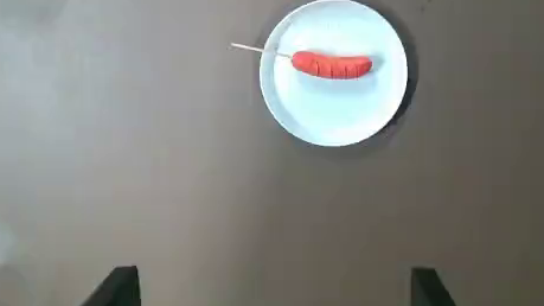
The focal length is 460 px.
In a straight line, is the white plate at (324, 112) within 890 millimeters of where the gripper's fingertips are?
A) No
B) Yes
Answer:
B
is the robot's hand on the left or right of the red sausage in this shot?
A) left
B) right
Answer:
A
In the image, going from the red sausage to the white plate at (324, 112), is the direction up or down?
A) up
B) down
Answer:
B
